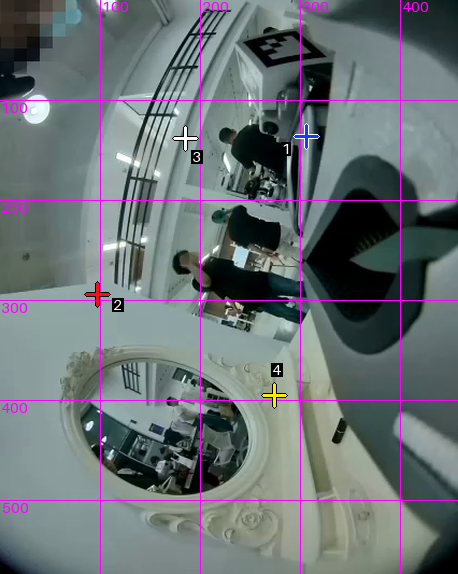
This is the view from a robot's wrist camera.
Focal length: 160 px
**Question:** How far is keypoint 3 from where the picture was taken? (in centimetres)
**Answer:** 198.6 centimeters

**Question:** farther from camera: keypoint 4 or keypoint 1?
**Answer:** keypoint 4

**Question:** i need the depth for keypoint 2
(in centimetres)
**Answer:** 83.4 centimeters

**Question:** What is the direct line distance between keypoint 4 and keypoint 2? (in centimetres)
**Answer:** 108.5 centimeters

